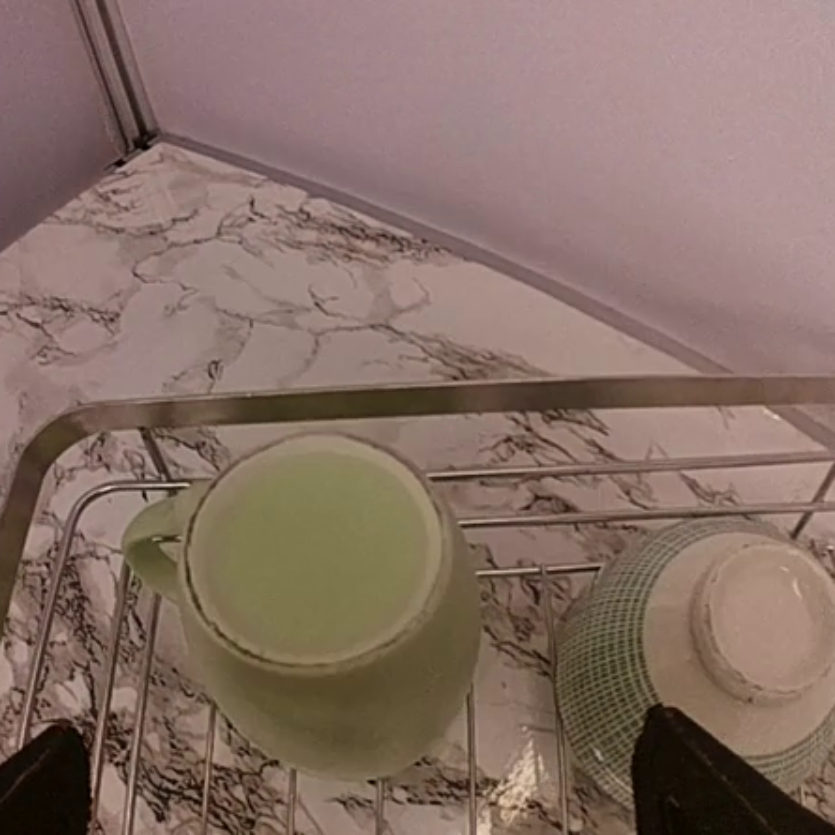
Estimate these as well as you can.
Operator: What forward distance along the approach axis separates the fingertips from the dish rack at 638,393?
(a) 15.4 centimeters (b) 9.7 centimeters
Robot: (b)
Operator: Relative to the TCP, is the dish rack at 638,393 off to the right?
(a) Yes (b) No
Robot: (a)
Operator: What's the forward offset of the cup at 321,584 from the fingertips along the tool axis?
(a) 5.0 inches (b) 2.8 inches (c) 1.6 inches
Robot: (c)
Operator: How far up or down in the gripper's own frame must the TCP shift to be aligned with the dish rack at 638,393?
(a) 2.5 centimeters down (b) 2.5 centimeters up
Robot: (b)
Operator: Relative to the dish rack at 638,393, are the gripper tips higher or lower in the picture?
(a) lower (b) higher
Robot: (a)
